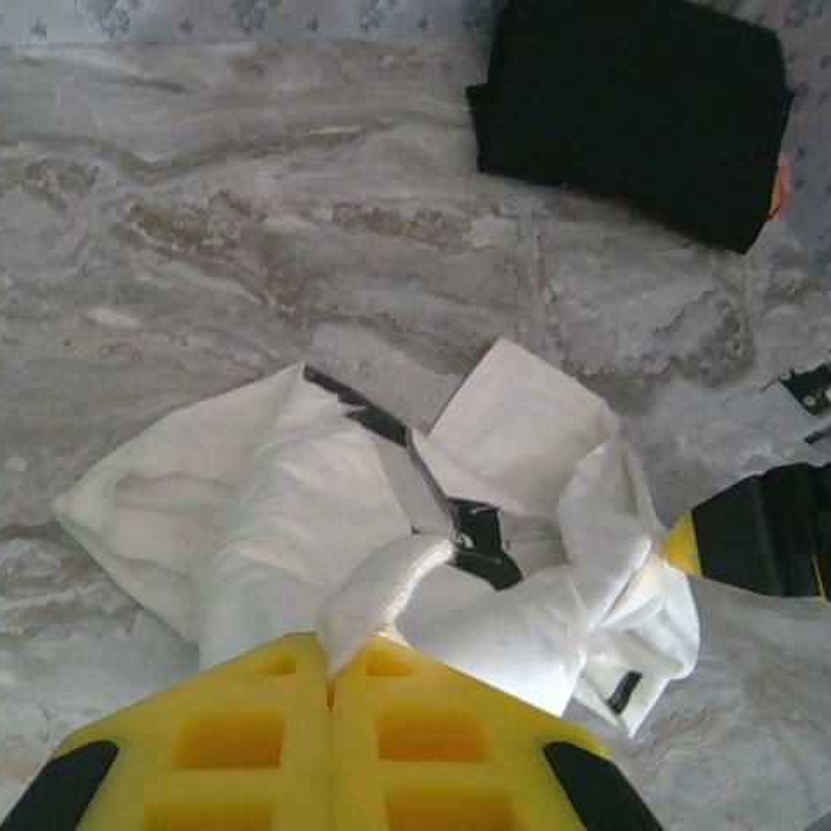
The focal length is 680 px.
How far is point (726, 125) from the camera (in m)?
0.603
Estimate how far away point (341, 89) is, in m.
0.596
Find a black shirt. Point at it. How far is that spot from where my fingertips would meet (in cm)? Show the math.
Where the fingertips would meet: at (327, 672), depth: about 9.3 cm
Black shirt: at (631, 104), depth: about 60.0 cm
Forward = object depth - fingertip depth = 60.0 - 9.3 = 50.7 cm
Right of the fingertips: about 27.8 cm
Down from the fingertips: about -31.3 cm
Distance = sqrt(forward^2 + right^2 + down^2) = sqrt(50.7^2 + 27.8^2 + (-31.3)^2) = 65.7 cm
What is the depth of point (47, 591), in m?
0.367
